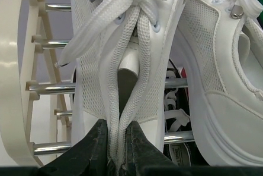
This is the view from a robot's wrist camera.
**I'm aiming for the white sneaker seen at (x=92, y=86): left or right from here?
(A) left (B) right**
(A) left

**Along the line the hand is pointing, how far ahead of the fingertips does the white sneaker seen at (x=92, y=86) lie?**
0.012 m.

